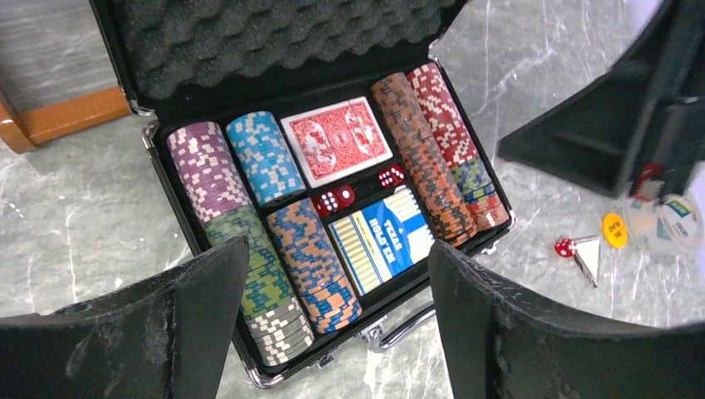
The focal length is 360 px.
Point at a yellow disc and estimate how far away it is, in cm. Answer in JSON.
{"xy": [615, 233], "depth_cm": 49.9}
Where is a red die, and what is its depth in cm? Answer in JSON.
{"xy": [327, 199], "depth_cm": 30.1}
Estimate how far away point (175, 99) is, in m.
0.255
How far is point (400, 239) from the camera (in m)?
0.322
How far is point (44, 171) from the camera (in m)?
0.250
